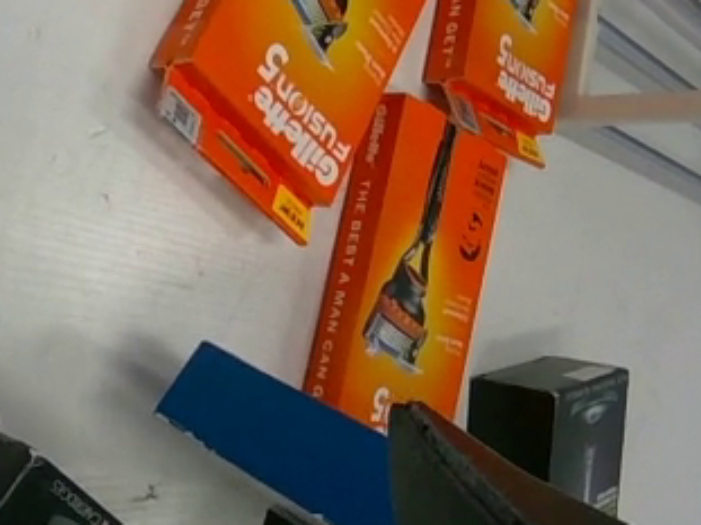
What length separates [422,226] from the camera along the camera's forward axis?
447 mm

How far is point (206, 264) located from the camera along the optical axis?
37.0 centimetres

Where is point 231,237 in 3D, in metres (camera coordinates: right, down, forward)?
(-0.052, -0.011, 0.381)

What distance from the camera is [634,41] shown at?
649 millimetres

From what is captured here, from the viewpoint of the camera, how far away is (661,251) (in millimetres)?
740

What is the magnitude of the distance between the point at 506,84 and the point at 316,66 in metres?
0.15

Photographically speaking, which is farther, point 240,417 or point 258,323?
point 258,323

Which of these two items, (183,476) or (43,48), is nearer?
(43,48)

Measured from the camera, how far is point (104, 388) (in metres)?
0.34

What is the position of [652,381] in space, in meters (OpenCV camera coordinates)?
(0.241, 0.098, 0.751)

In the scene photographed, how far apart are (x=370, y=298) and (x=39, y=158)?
0.17 m

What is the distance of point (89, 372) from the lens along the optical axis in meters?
0.33

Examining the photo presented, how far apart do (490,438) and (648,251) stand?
0.26 meters

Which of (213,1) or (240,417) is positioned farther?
(213,1)

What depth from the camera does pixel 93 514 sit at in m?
0.27

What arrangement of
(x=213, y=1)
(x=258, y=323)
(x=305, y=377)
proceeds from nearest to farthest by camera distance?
(x=213, y=1) < (x=258, y=323) < (x=305, y=377)

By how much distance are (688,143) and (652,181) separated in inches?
2.61

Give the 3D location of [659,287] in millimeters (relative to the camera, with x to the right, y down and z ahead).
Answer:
(243, 21, 744)

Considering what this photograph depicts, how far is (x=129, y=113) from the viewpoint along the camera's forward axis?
13.16 inches

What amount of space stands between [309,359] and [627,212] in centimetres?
35.3

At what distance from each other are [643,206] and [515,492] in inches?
25.15

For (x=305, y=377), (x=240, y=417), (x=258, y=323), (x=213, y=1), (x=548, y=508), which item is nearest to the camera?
(x=548, y=508)

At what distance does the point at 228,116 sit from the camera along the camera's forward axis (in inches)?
13.65
